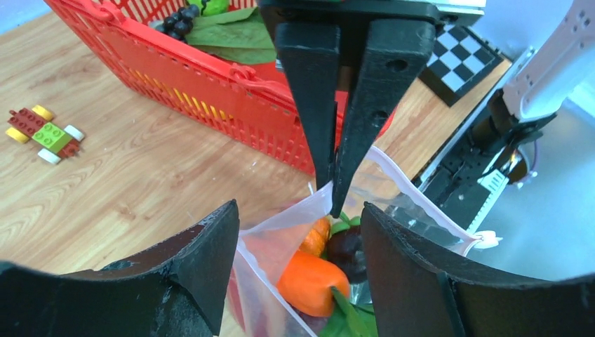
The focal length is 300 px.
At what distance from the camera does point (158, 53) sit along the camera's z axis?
337 millimetres

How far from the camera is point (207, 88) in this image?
36.5 cm

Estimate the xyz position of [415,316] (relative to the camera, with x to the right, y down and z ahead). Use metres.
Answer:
(0.029, 0.038, 0.079)

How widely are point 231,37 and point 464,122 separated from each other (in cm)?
47.7

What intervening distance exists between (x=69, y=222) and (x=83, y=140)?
0.14 meters

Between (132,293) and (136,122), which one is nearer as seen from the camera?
(132,293)

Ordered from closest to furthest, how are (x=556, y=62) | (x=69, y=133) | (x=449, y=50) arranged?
1. (x=556, y=62)
2. (x=69, y=133)
3. (x=449, y=50)

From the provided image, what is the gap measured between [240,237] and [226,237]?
0.05m

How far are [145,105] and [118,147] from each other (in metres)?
0.09

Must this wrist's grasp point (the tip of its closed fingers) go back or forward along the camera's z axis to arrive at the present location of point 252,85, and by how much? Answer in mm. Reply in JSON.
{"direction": "forward", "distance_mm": 132}

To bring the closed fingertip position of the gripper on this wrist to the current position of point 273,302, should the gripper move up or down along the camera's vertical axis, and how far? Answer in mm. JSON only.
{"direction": "down", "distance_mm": 60}

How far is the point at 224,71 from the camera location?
0.29 m

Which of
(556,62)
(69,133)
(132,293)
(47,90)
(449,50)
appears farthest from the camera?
(449,50)

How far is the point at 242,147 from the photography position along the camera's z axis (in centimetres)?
51.9

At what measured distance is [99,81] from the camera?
52.9 centimetres

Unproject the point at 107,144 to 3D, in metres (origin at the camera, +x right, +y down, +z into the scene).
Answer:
(-0.319, -0.043, 0.491)

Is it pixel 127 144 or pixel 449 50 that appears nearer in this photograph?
pixel 127 144

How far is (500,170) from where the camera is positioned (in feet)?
1.86

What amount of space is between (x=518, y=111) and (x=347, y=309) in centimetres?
41.1

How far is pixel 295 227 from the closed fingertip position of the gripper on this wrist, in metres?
0.03

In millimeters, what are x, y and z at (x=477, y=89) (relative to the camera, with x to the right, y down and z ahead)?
(366, -172, 631)

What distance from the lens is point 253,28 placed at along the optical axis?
551mm

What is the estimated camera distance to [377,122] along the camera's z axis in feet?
0.45

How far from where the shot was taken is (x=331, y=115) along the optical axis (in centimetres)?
13.7

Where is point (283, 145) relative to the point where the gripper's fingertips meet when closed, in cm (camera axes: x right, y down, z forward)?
(-2.5, -5.4, 28.0)

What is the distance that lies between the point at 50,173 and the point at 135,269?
1.745ft

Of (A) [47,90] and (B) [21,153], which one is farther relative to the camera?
(A) [47,90]
